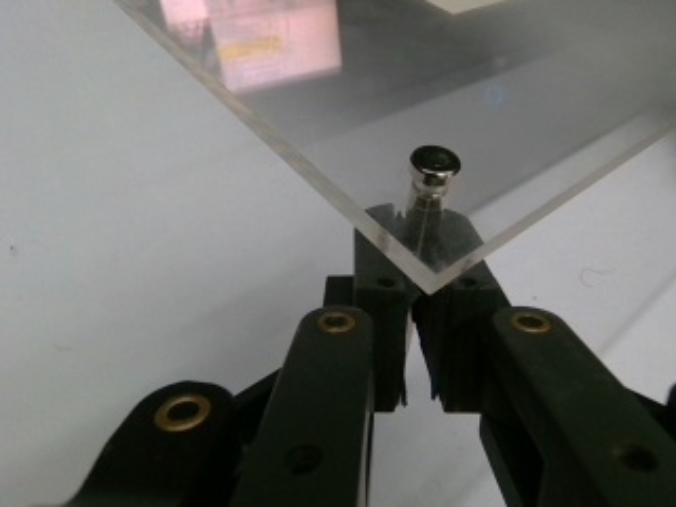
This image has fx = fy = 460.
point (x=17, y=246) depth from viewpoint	140 mm
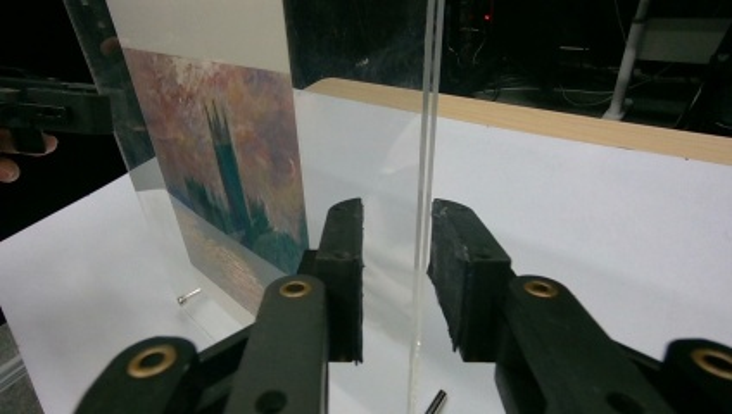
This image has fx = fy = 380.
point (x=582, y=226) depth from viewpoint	323 mm
